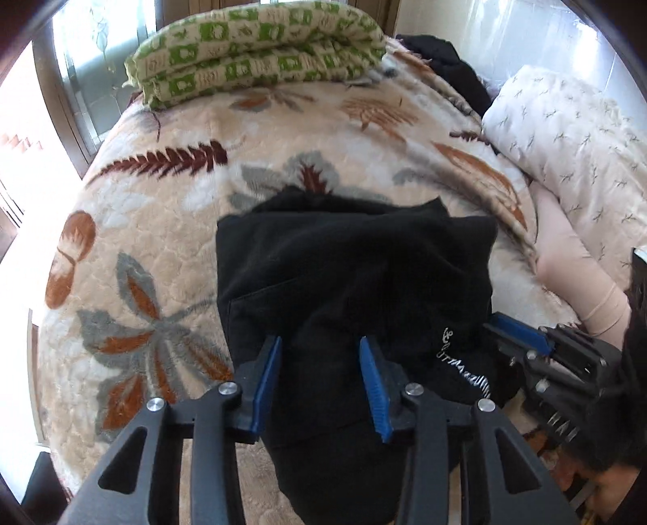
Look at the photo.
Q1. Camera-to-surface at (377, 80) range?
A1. Roughly 0.388 metres.

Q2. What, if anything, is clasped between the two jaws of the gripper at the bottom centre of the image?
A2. Nothing appears to be clasped between its jaws, which are open.

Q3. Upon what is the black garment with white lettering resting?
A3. The black garment is resting on a beige blanket with a leaf and flower pattern.

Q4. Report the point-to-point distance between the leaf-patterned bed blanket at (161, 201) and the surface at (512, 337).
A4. Roughly 0.299 metres.

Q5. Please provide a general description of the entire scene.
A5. The scene shows a bed with a patterned covering, on which a black garment with white lettering has been laid. A folded green and cream checked cloth lies at the far end, and a white patterned fabric and another black cloth are visible towards the right. Black grippers with blue-edged jaws extend into view from the bottom and right.

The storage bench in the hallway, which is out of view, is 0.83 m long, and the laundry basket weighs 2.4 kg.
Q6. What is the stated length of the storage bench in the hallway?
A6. 0.83 m

